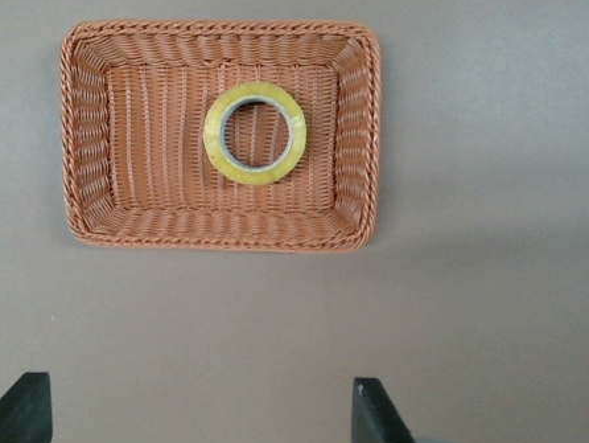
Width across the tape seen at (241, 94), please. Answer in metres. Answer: 0.11 m.
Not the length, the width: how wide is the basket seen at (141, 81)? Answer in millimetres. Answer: 244 mm.
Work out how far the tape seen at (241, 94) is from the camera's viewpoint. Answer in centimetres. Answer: 56 cm.
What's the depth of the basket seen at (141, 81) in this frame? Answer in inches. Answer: 24 in.
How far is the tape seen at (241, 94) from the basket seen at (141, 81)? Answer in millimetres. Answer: 131 mm.
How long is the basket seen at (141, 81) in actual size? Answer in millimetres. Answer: 344 mm.
